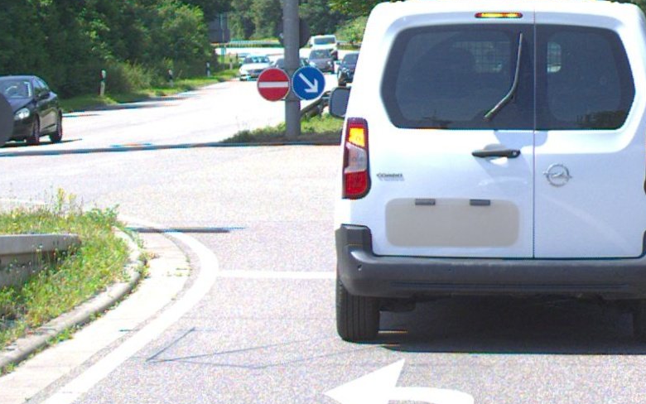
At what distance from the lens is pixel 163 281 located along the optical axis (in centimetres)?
1868

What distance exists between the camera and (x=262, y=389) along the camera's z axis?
1289 centimetres

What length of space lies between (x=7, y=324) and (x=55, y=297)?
1.28 metres

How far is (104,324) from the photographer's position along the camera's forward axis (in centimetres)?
1567

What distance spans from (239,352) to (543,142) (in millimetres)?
1868

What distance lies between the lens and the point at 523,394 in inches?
498

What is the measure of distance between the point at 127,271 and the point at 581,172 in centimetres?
476

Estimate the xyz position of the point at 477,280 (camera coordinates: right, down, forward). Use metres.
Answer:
(0.77, 0.39, 14.21)

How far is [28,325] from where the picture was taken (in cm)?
1489

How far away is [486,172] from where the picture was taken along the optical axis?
1428 cm

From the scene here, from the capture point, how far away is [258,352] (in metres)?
14.5

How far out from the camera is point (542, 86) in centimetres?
1434

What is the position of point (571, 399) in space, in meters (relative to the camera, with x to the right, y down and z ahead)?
(1.10, 0.87, 12.65)

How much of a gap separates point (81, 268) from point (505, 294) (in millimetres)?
4327

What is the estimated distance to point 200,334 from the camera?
50.2 feet

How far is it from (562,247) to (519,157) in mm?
515

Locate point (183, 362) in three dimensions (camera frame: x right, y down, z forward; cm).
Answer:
(-68, 78, 1393)
